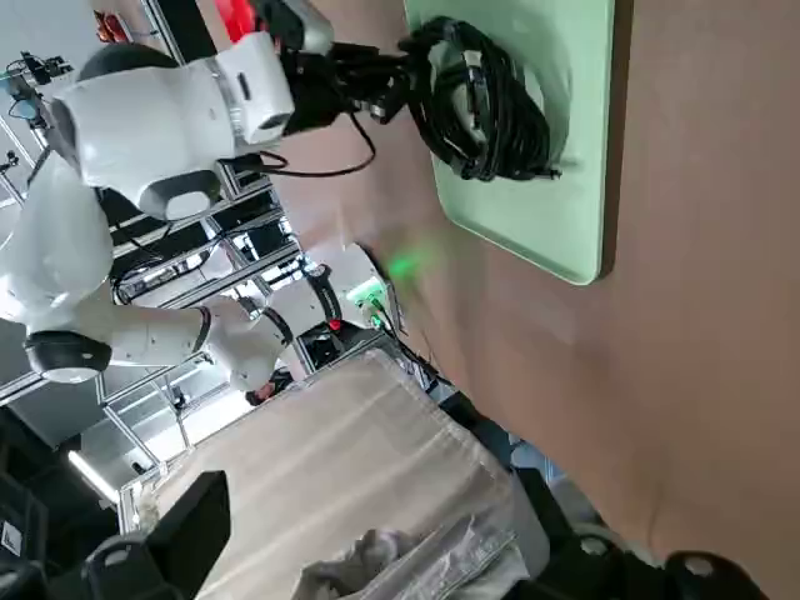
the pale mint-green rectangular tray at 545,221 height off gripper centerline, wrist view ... 9.8 cm up
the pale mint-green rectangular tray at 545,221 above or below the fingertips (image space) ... above
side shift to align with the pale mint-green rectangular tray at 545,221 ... 16.3 cm to the right
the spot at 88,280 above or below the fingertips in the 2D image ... above
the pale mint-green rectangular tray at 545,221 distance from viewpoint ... 52.2 cm
